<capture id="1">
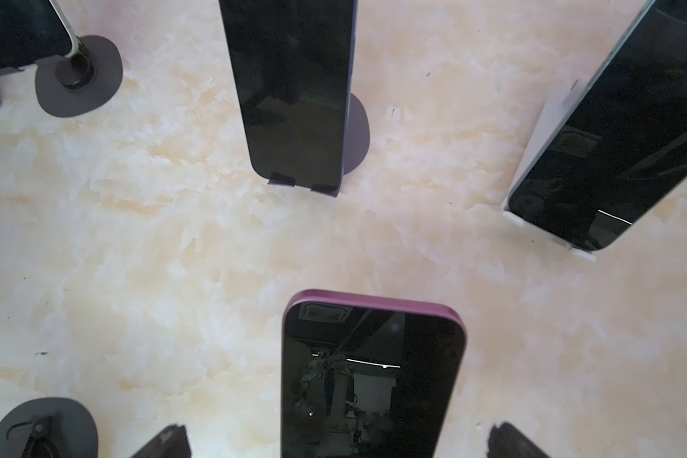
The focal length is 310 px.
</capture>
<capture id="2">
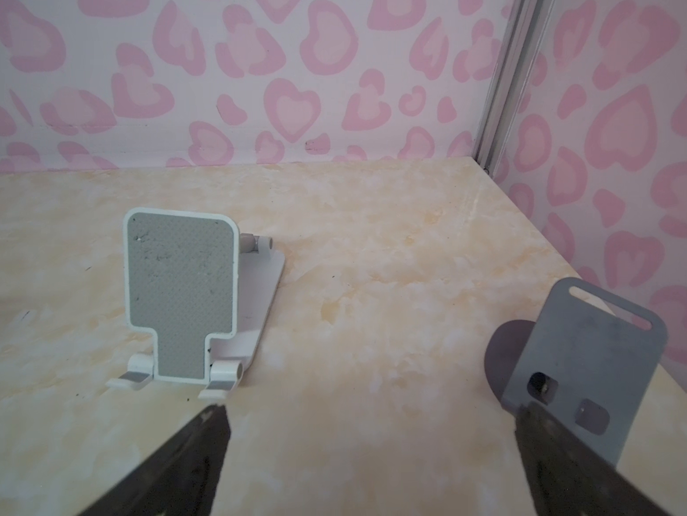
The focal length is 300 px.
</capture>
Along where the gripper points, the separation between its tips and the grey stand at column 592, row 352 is 61 millimetres.
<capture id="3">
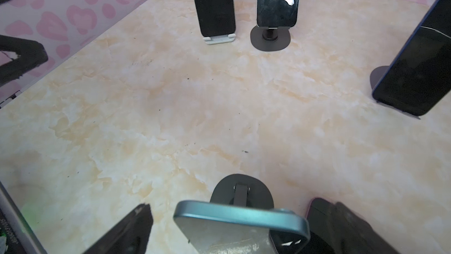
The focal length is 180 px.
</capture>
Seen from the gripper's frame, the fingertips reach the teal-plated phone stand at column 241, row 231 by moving 3 millimetres right, 6 millimetres down and 4 millimetres back.
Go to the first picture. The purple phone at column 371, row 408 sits 42 millimetres from the gripper's fingertips.
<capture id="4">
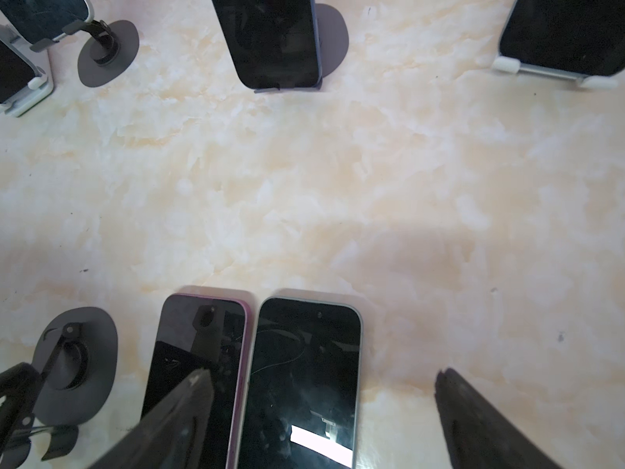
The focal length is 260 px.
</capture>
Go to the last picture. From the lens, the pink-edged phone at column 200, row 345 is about 184 millimetres away.
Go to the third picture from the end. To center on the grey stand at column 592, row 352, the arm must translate right.
